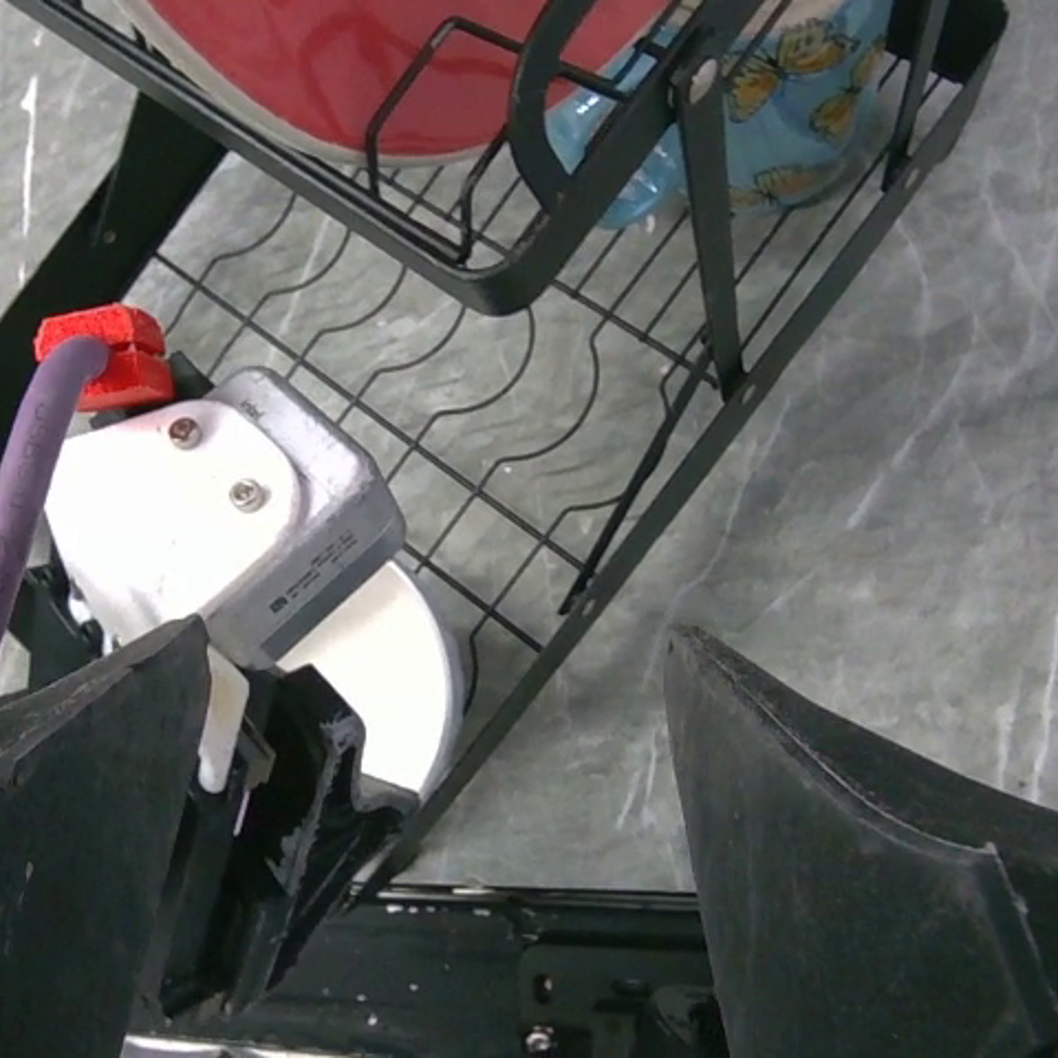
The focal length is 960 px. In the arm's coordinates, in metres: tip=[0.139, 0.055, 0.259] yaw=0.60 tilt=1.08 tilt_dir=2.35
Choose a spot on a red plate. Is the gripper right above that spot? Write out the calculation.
Red plate: at (397, 67)
Spot straight below the gripper: (659, 676)
Gap right in the image ≈ -0.004 m
Gap up in the image ≈ 0.097 m
Image right, in the arm's axes = (cos(yaw), sin(yaw)) = (cos(0.60), sin(0.60)) = (0.825, 0.565)
Image up, in the arm's axes = (-sin(yaw), cos(yaw)) = (-0.565, 0.825)
Move = gap right · image right + gap up · image up = -0.004 · (0.825, 0.565) + 0.097 · (-0.565, 0.825) = (-0.058, 0.078) m
Target = tip + move = (0.139, 0.055) + (-0.058, 0.078) = (0.081, 0.133) m
Distance to move = √((-0.058)² + 0.078²) = 0.097 m
Lined up (within 0.02 m)? 0.097 ≥ 0.02, so no
